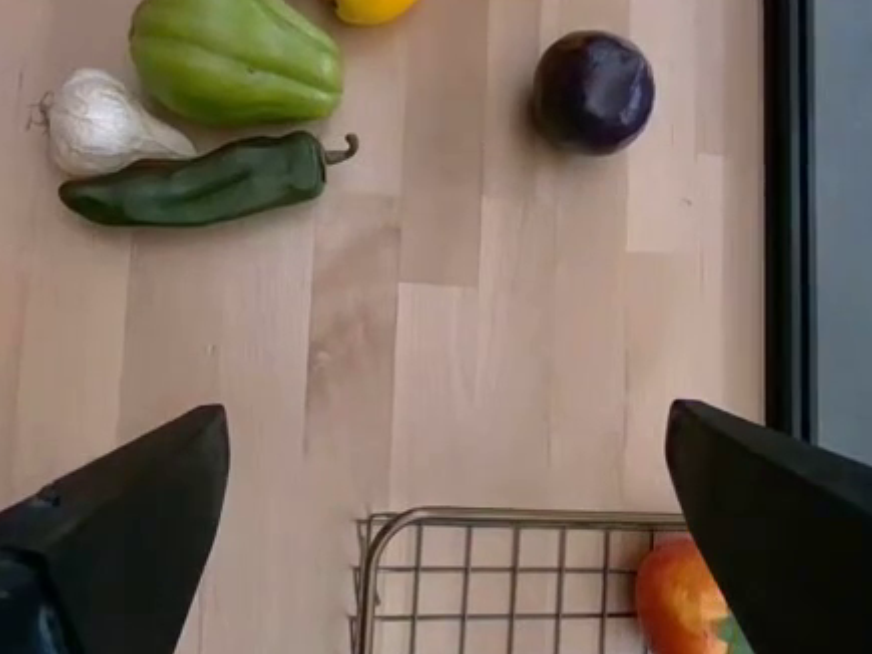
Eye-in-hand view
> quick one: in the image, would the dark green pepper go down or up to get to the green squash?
Up.
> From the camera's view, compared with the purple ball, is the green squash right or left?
Left.
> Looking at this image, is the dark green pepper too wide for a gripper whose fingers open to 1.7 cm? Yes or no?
Yes.
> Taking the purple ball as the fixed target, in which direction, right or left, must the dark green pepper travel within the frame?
Right.
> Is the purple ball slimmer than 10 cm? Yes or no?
Yes.
